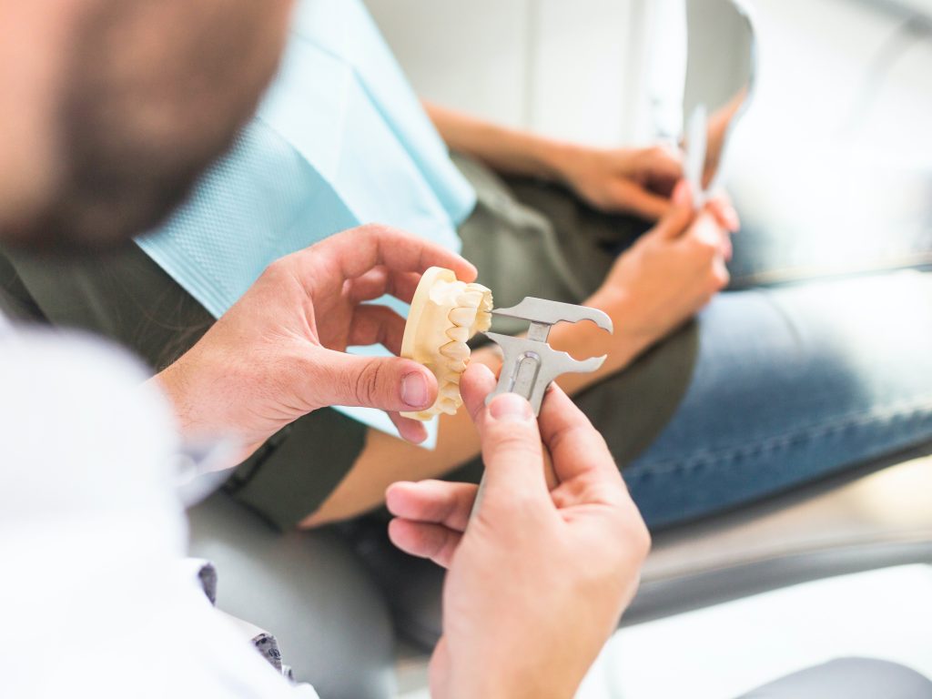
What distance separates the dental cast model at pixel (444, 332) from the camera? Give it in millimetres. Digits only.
369
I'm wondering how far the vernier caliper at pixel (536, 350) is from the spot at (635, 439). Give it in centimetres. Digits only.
20.2
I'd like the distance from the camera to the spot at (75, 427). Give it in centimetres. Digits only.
33.5
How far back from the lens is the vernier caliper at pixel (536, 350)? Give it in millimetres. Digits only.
371
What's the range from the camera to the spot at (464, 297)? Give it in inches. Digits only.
14.7
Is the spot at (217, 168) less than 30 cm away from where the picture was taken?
Nope.
